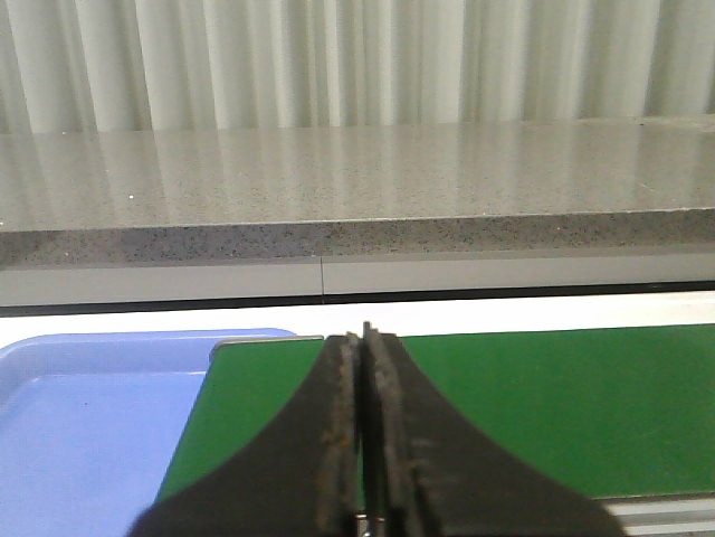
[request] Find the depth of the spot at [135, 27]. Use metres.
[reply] 1.038 metres
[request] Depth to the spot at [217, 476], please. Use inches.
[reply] 2.5 inches
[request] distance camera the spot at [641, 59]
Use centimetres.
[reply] 99.5 centimetres
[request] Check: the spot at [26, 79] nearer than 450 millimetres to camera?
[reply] No
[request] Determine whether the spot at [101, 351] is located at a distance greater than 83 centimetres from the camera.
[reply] No
